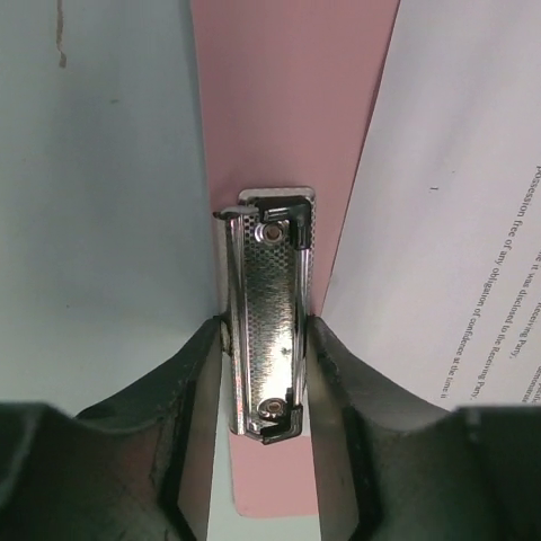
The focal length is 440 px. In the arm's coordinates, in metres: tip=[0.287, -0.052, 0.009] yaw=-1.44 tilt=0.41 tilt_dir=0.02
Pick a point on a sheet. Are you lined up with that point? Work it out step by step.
Sheet: at (490, 193)
Spot straight below the gripper: (259, 326)
Error right in the image ≈ 0.071 m
Error up in the image ≈ 0.046 m
Image right, in the arm's axes = (cos(yaw), sin(yaw)) = (cos(-1.44), sin(-1.44)) = (0.130, -0.991)
Image up, in the arm's axes = (-sin(yaw), cos(yaw)) = (0.991, 0.130)
Move = error right * image right + error up * image up = 0.071 * (0.130, -0.991) + 0.046 * (0.991, 0.130) = (0.055, -0.064) m
Goal = tip + move = (0.287, -0.052) + (0.055, -0.064) = (0.342, -0.116) m
Length of the move = sqrt(0.055^2 + (-0.064)^2) = 0.084 m
Lined up (within 0.02 m)? 0.084 >= 0.02, so no
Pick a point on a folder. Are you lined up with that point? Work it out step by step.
Folder: at (287, 113)
Spot straight below the gripper: (259, 326)
Error right in the image ≈ 0.009 m
Error up in the image ≈ 0.069 m
Image right, in the arm's axes = (cos(yaw), sin(yaw)) = (cos(-1.44), sin(-1.44)) = (0.130, -0.991)
Image up, in the arm's axes = (-sin(yaw), cos(yaw)) = (0.991, 0.130)
Move = error right * image right + error up * image up = 0.009 * (0.130, -0.991) + 0.069 * (0.991, 0.130) = (0.070, 0.000) m
Goal = tip + move = (0.287, -0.052) + (0.070, 0.000) = (0.357, -0.052) m
Length of the move = sqrt(0.070^2 + 0.000^2) = 0.070 m
Lined up (within 0.02 m)? 0.070 >= 0.02, so no
